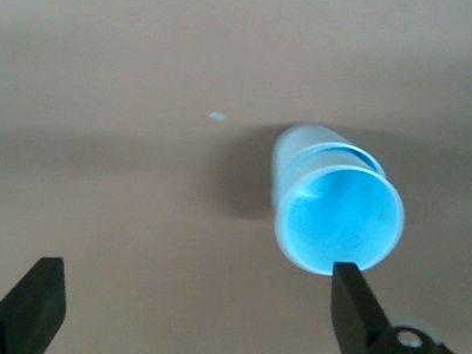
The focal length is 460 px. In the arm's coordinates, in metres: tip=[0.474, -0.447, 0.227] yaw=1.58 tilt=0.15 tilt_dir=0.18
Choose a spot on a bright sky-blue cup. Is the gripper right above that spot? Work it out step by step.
Bright sky-blue cup: at (364, 220)
Spot straight below the gripper: (208, 125)
Error right in the picture ≈ 0.105 m
Error up in the picture ≈ -0.045 m
Picture right, in the arm's axes = (cos(yaw), sin(yaw)) = (cos(1.58), sin(1.58)) = (-0.009, 1.000)
Picture up, in the arm's axes = (-sin(yaw), cos(yaw)) = (-1.000, -0.009)
Move = error right · picture right + error up · picture up = 0.105 · (-0.009, 1.000) + (-0.045) · (-1.000, -0.009) = (0.044, 0.105) m
Goal = tip + move = (0.474, -0.447) + (0.044, 0.105) = (0.518, -0.342) m
Length of the move = √(0.044² + 0.105²) = 0.114 m
Lined up (within 0.02 m)? 0.114 ≥ 0.02, so no
